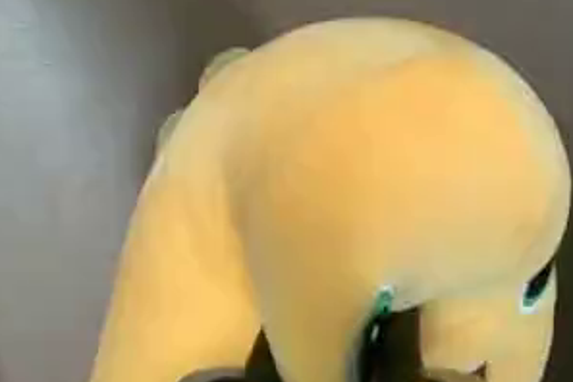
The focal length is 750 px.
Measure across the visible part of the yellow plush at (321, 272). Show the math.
Actual size ≈ 9.3 cm
Endpoints: (132, 225), (551, 331)
Size in the image = √((551 - 132)² + (331 - 225)²) = 432 px
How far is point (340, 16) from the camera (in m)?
0.254
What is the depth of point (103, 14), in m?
0.240
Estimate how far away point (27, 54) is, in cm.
24.1
